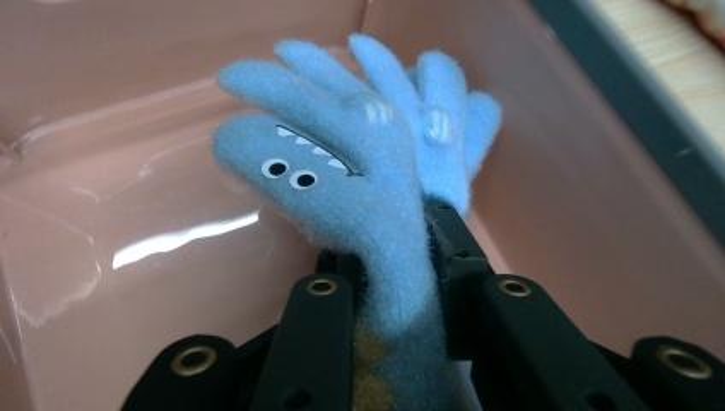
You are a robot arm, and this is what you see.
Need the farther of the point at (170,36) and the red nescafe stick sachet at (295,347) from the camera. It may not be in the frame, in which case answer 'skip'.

skip

